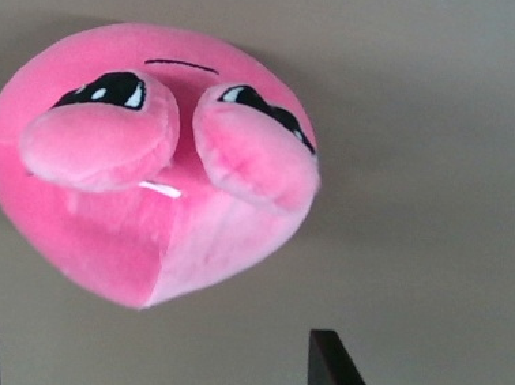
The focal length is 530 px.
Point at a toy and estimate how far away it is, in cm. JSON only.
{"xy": [153, 161], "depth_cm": 18.4}
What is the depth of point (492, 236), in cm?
40.7
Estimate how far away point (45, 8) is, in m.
0.333
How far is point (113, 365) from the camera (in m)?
0.438
